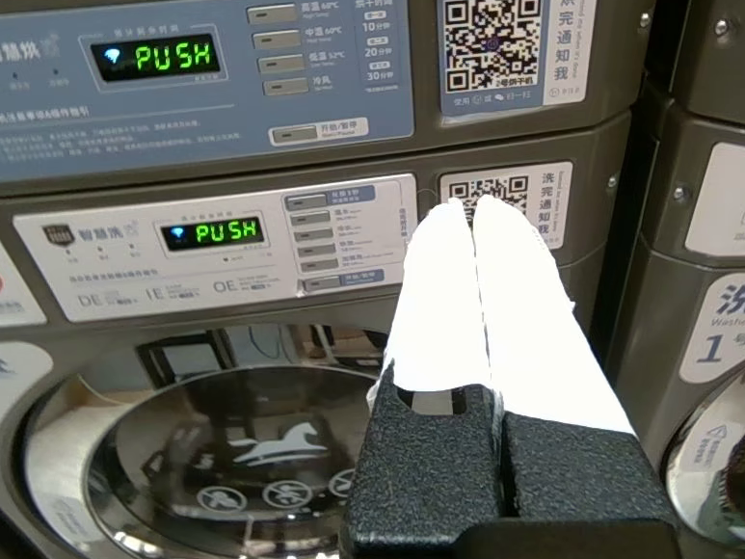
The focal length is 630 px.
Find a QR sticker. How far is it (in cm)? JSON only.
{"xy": [491, 23], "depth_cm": 38.7}
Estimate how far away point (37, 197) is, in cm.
41.8
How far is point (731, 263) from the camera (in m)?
0.528
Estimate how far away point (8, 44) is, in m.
0.352
